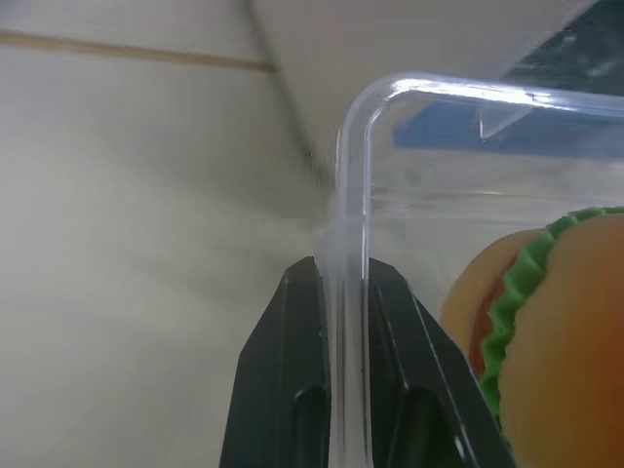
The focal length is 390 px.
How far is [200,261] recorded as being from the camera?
0.499 ft

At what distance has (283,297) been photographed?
0.07 metres

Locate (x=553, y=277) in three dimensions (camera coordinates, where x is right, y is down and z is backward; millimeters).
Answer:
(60, 10, -95)

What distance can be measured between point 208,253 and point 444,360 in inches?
4.41

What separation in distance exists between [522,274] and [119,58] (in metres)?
0.18

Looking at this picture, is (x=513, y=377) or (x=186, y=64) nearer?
(x=513, y=377)

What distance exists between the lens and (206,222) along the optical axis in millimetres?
158

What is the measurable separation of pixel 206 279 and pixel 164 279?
1.6cm

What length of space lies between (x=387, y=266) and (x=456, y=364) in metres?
0.03

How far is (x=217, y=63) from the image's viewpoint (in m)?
0.18

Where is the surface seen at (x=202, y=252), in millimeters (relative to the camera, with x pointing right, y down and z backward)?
(-44, 7, -154)

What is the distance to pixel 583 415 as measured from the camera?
2.95 inches

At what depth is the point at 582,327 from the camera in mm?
81

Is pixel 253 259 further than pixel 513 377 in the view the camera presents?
Yes

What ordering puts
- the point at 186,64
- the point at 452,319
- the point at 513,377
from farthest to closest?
the point at 186,64, the point at 452,319, the point at 513,377

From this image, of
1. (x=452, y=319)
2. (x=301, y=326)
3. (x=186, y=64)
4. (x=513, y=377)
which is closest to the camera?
(x=301, y=326)

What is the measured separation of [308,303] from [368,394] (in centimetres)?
2.0

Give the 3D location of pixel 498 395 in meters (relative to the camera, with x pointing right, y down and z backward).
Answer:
(0.046, 0.040, -0.094)

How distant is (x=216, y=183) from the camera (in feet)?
0.54

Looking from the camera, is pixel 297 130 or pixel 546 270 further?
pixel 297 130

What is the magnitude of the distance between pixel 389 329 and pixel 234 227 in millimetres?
106

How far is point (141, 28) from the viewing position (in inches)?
6.98

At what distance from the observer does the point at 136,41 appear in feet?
0.57
